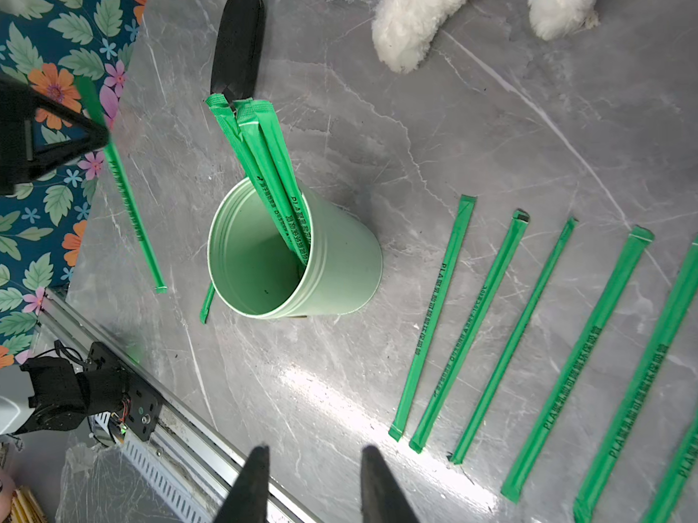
**What's the spacing between the jaw tips and the green straw at (640,237)?**
approx. 12.8 inches

